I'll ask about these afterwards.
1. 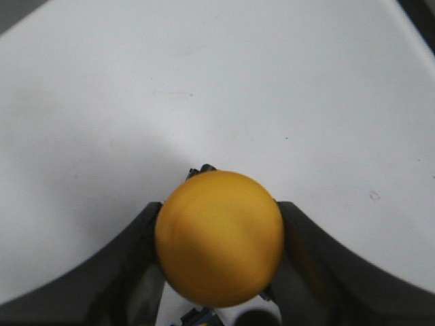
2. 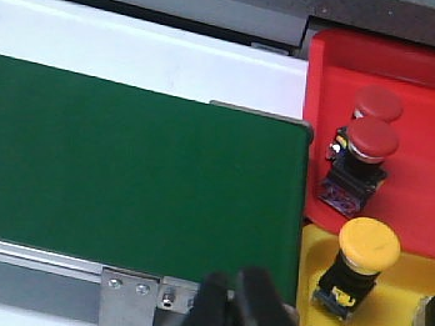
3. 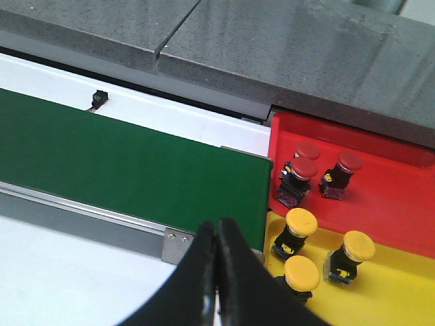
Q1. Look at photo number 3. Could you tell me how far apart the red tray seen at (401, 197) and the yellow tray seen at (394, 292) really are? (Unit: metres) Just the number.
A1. 0.190

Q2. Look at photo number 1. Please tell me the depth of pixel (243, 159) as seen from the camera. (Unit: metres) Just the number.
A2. 0.214

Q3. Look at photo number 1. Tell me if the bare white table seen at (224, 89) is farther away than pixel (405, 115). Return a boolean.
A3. false

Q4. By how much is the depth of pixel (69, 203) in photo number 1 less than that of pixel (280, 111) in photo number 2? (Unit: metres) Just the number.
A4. 0.371

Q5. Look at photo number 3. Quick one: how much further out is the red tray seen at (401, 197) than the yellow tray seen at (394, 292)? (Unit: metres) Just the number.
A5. 0.135

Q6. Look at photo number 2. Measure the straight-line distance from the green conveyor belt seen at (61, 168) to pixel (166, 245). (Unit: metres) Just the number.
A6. 0.084

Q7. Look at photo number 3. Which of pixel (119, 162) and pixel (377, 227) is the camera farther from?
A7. pixel (377, 227)

